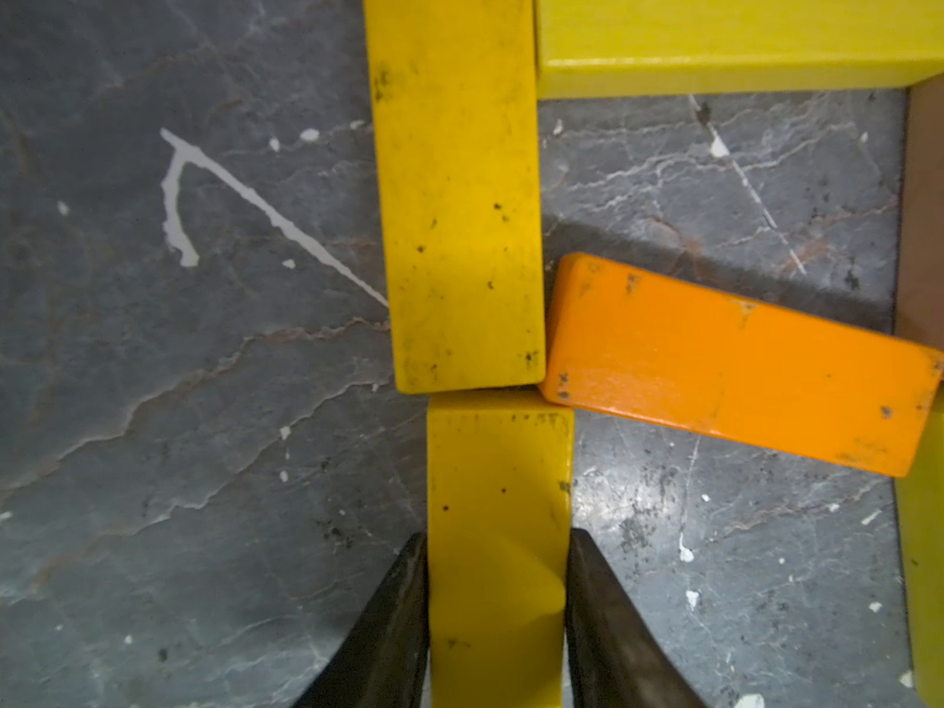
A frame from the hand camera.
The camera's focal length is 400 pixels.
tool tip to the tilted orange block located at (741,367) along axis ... 8 millimetres.
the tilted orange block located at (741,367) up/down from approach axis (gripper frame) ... Up 46 millimetres.
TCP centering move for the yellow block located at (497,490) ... Left 0 millimetres, up 28 millimetres.
